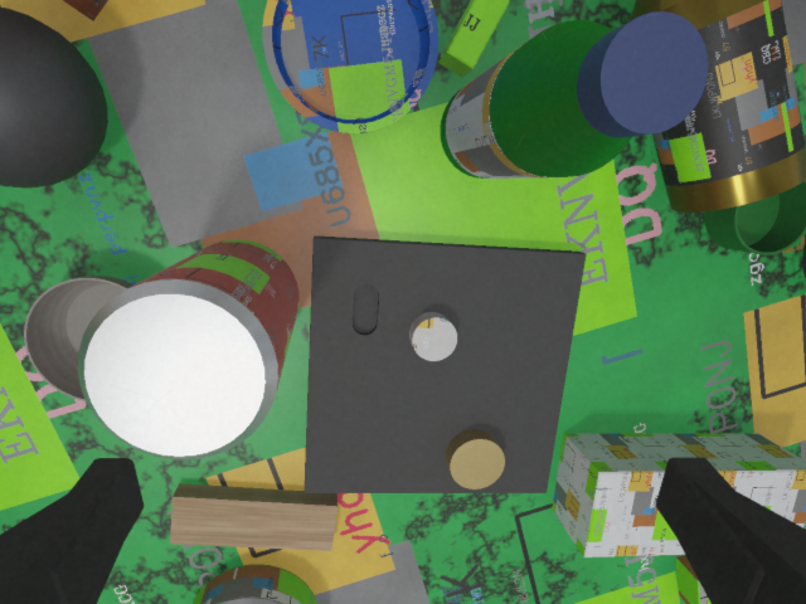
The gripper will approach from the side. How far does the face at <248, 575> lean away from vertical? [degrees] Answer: 0
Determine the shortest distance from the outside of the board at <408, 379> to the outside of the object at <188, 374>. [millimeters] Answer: 7
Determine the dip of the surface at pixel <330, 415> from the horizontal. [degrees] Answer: 0
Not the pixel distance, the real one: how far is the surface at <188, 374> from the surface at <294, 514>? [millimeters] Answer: 177
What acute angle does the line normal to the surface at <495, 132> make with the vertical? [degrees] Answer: 90
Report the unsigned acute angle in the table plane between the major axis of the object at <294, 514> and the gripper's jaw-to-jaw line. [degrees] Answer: 8
